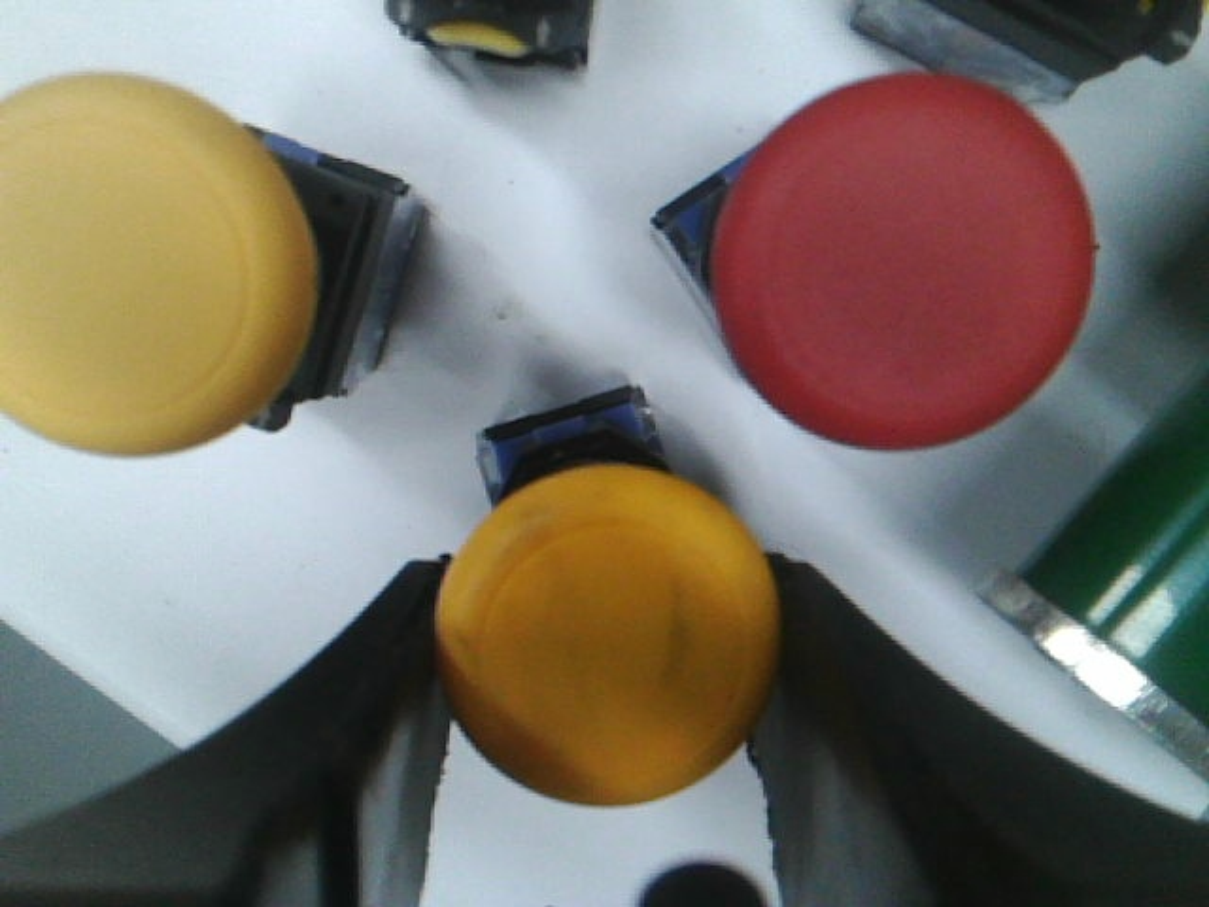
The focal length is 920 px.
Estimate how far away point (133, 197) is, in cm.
9.0
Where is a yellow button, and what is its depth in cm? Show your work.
Position in the image: (157, 246)
Edge pixels: (158, 84), (158, 450)
Span in the image = 450 − 84 = 366 px
Physical span ≈ 3.6 cm
Distance from the camera = focal length × physical span ÷ span in the image = 920 × 3.6 ÷ 366 = 9.0 cm
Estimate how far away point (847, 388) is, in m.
0.09
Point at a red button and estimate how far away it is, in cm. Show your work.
Position in the image: (903, 244)
Edge pixels: (743, 369), (1063, 155)
Span in the image = √((1063 − 743)² + (369 − 155)²) = 385 px
Physical span ≈ 3.7 cm
Distance from the camera = focal length × physical span ÷ span in the image = 920 × 3.7 ÷ 385 = 8.8 cm
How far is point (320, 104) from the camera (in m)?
0.16
